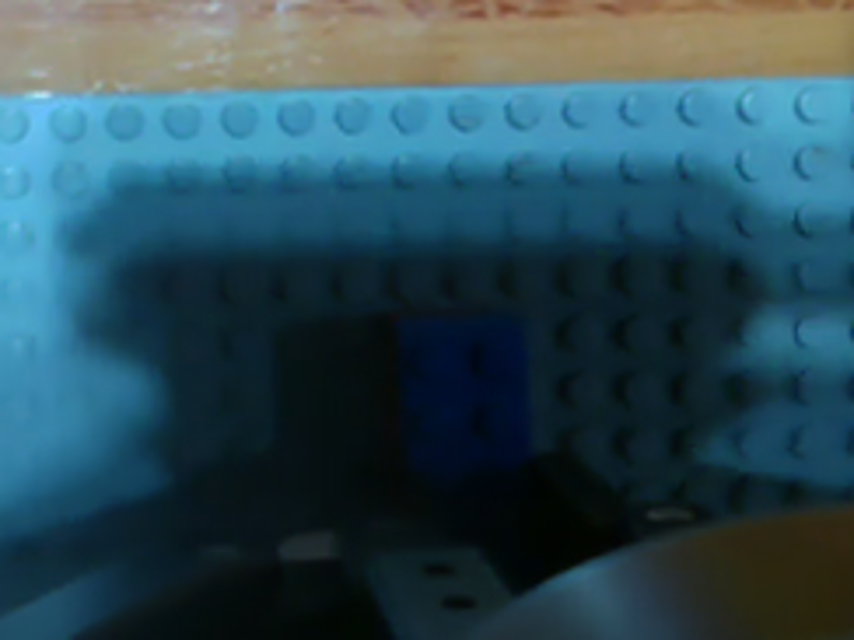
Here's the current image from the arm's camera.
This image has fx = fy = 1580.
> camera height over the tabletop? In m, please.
~0.222 meters
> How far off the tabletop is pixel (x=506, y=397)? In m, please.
~0.015 meters
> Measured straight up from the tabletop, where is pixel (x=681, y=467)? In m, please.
~0.000 meters
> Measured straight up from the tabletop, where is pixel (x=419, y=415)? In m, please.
~0.016 meters
